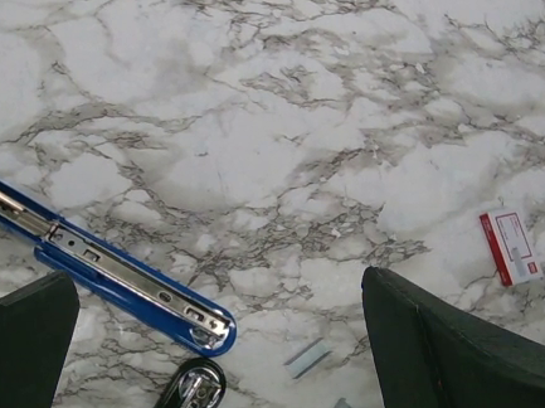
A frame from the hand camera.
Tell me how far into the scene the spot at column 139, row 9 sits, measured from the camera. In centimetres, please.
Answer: 41.5 cm
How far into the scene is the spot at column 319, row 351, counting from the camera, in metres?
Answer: 0.376 m
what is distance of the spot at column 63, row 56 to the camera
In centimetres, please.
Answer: 37.9 cm
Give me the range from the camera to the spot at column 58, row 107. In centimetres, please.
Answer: 36.6 cm
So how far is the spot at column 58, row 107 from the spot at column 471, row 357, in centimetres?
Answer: 35.7 cm
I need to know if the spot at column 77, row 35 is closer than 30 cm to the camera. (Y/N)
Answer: N
